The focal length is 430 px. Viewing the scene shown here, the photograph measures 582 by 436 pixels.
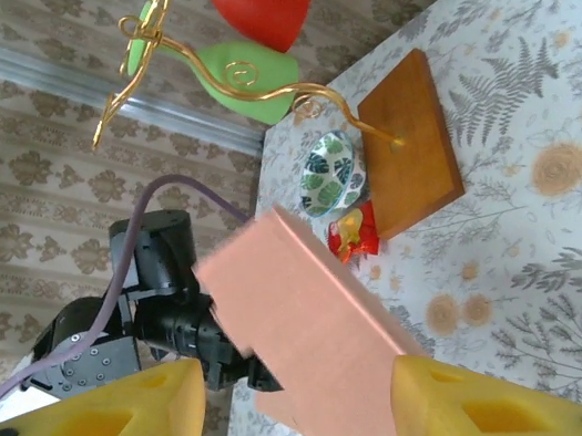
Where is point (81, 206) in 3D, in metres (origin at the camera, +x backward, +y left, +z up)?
(-0.827, 0.402, 0.022)

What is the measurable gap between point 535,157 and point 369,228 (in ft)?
0.678

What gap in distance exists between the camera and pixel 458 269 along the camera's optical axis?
1.410 ft

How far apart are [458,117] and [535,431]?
0.456 meters

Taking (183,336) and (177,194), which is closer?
(183,336)

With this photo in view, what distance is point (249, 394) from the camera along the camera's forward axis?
0.767 m

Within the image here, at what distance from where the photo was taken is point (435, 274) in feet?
1.490

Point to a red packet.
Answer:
[354,235]

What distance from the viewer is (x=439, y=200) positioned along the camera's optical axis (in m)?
0.452

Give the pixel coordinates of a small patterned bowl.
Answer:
[332,174]

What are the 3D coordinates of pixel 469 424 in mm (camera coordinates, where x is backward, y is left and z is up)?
(-63, -26, -30)

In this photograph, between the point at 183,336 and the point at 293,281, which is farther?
the point at 183,336

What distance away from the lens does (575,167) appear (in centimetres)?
34.7

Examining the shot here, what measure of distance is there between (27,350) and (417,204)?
0.700 m

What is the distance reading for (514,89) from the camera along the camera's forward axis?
16.30 inches

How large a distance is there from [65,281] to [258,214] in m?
0.386

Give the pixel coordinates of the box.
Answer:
(312,323)

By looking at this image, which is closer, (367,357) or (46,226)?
(367,357)

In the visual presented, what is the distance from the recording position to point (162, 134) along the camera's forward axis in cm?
93.0

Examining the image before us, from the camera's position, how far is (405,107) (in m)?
0.525
